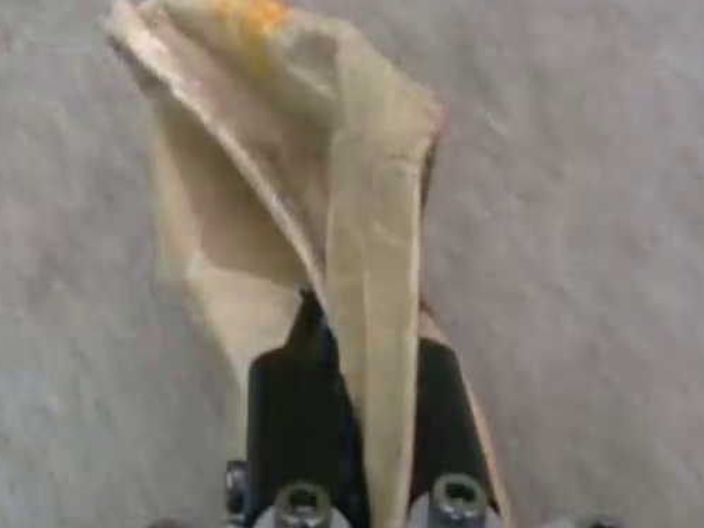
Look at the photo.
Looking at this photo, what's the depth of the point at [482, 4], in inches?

around 7.0 inches

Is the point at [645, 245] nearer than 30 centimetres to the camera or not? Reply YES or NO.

YES

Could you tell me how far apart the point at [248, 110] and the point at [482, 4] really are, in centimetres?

around 7.1 centimetres

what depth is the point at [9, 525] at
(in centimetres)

around 14.1 centimetres

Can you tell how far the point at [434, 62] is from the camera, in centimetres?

around 17.3 centimetres

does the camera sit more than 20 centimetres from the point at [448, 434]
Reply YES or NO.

NO

